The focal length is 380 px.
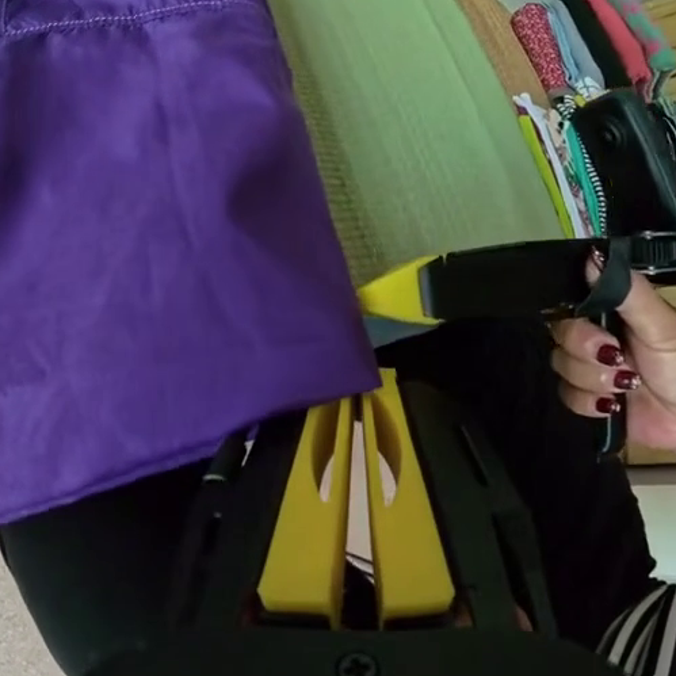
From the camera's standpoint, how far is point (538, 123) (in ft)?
2.434

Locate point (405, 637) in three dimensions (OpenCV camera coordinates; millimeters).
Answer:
(10, 45, 46)

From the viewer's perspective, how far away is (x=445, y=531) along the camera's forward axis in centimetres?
7.0

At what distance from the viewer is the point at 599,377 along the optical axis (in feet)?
0.472

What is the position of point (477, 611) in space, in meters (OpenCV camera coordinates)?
(0.024, 0.048, 0.053)

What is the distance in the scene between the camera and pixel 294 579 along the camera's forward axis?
6.2 cm

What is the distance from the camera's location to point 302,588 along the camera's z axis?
60 mm

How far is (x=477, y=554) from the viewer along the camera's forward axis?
63mm

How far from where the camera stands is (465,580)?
0.059 m

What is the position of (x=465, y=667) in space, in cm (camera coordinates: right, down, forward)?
(1.8, 4.7, 4.0)

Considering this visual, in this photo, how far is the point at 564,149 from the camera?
2.364 feet

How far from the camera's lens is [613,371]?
0.142m
